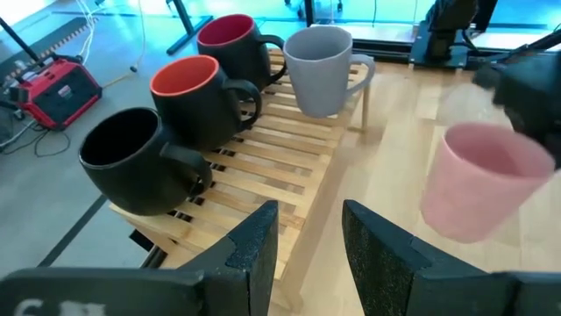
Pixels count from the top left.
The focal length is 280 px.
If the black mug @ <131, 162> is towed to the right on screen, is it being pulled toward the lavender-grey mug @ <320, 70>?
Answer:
yes
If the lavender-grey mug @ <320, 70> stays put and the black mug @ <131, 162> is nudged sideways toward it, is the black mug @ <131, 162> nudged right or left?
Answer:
right
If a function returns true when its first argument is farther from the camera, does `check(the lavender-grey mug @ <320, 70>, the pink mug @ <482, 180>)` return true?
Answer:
yes
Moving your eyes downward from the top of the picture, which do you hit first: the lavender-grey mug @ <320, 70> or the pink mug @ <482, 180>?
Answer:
the lavender-grey mug
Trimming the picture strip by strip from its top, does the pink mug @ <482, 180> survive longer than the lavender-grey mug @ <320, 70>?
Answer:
yes
